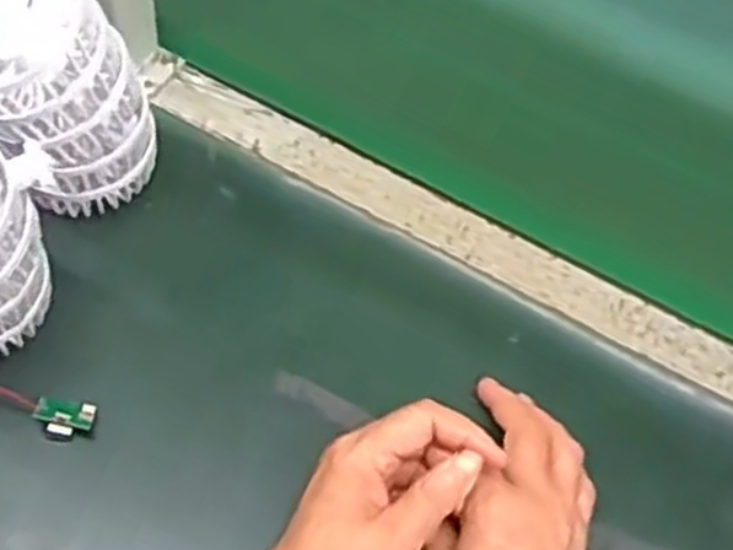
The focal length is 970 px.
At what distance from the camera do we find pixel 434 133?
764 mm

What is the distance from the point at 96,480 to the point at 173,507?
44 mm

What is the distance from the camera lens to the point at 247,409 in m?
0.544

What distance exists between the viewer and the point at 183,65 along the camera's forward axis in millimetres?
643

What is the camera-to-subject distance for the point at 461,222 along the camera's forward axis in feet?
1.984

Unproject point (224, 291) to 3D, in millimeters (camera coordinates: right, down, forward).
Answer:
(-86, 10, 576)

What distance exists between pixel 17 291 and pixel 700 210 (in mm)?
545

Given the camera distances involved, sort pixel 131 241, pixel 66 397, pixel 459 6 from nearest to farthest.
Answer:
pixel 66 397 → pixel 131 241 → pixel 459 6

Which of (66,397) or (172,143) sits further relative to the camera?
(172,143)

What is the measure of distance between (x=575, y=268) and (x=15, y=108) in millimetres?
333

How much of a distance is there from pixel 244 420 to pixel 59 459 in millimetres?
103

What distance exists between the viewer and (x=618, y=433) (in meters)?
0.538

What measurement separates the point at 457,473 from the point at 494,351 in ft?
0.386

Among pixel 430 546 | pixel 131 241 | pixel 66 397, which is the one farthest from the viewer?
pixel 131 241

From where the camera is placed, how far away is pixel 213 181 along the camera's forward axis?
0.601 meters

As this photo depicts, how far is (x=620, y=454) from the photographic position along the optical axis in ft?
1.745

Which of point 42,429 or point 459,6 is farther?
point 459,6

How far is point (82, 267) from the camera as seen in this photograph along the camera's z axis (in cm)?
56.8

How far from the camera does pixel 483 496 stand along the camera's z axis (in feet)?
1.525

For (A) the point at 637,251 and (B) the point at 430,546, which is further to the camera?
(A) the point at 637,251

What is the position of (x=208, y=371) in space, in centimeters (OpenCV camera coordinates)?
(-9.2, 5.6, 55.3)

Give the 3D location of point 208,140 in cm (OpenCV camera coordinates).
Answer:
(-10.2, -8.6, 61.5)

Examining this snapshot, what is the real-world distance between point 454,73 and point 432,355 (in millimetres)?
281
